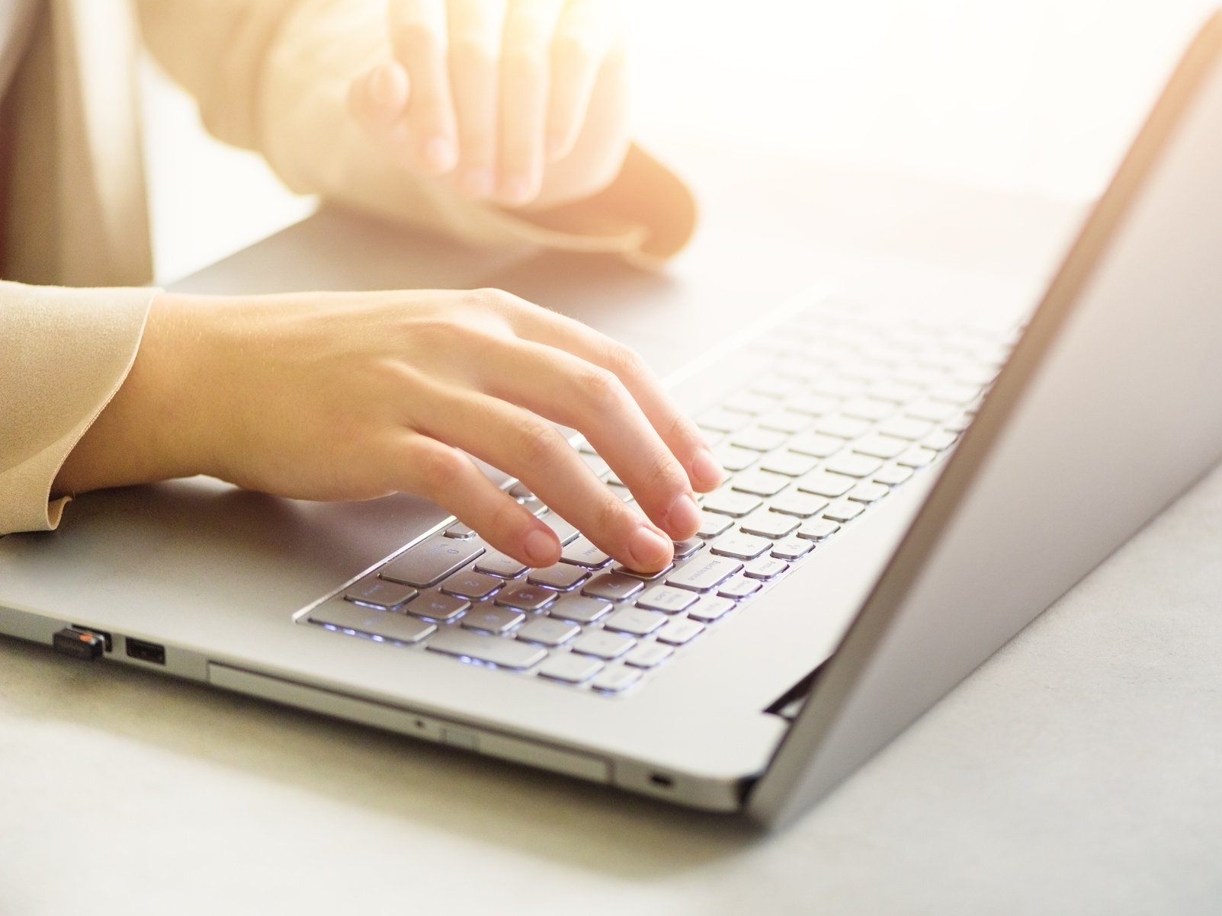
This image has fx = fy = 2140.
Input: Please compute the straight-line distance between the laptop keyboard at (752, 531) and the keycap at (370, 622).
Output: approximately 0.116 meters
Input: Can you estimate how long the keycap at (370, 622) is?
Output: approximately 0.032 meters
